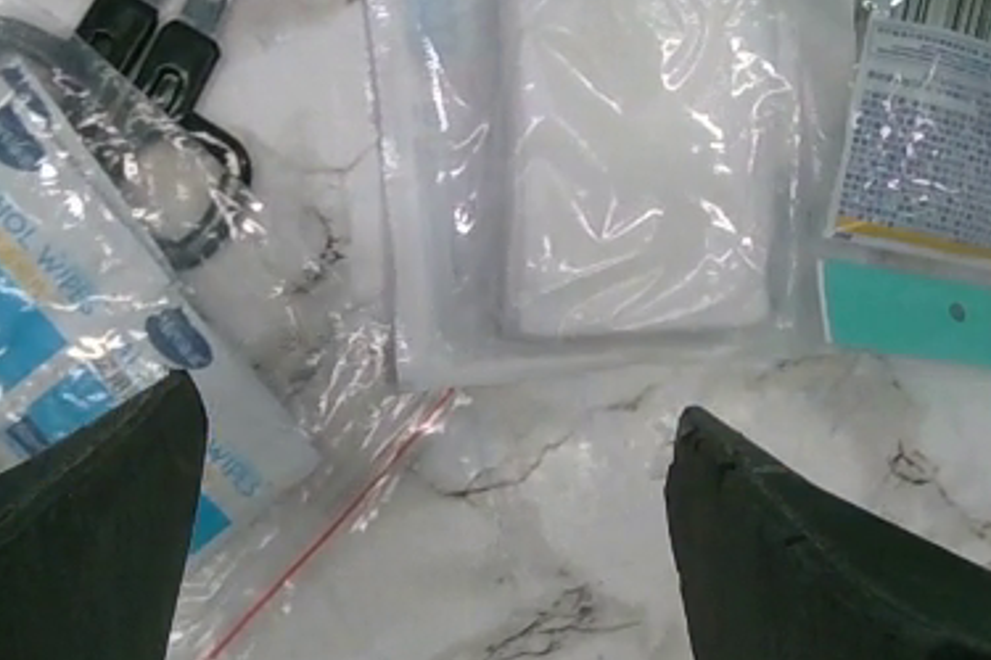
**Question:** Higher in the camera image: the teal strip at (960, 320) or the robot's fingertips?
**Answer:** the teal strip at (960, 320)

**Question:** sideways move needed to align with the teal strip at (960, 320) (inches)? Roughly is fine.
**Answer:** 5 to the right

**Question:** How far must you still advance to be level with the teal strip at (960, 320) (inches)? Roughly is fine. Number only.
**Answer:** 3

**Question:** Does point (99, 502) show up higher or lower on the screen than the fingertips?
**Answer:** lower

